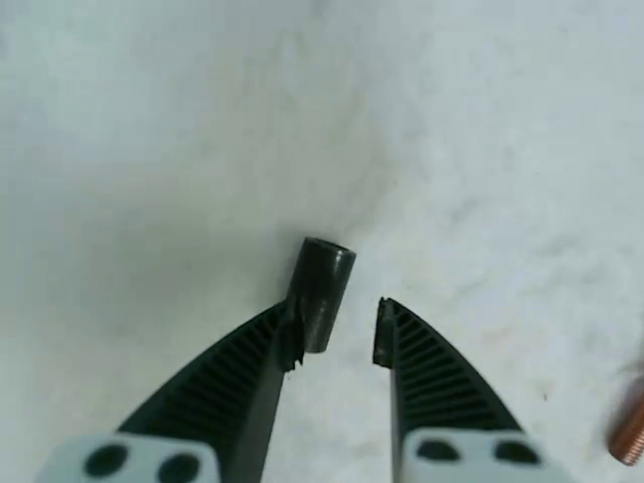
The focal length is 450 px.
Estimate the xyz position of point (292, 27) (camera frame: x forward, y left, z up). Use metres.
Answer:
(0.149, 0.012, 0.070)

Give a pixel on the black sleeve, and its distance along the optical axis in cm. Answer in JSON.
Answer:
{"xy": [322, 292], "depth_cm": 14.5}

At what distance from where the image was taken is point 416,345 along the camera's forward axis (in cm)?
10.7

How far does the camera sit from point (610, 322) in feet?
0.56

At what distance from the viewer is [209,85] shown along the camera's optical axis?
0.15 metres

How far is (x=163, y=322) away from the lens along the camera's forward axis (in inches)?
6.17

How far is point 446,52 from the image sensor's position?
15.4 centimetres

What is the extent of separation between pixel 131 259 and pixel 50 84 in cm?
6.1

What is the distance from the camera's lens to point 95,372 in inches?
6.19

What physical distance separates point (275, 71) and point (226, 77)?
1.6cm

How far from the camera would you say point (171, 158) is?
0.494ft

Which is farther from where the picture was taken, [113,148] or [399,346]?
[113,148]

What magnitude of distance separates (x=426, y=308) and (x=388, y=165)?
5.3 cm

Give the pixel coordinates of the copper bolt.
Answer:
(630, 433)

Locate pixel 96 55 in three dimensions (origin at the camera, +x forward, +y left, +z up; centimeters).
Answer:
(14.5, 7.5, 5.9)

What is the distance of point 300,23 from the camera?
0.15 meters

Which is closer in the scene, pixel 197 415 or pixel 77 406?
pixel 197 415

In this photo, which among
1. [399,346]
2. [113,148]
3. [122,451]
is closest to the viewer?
[122,451]
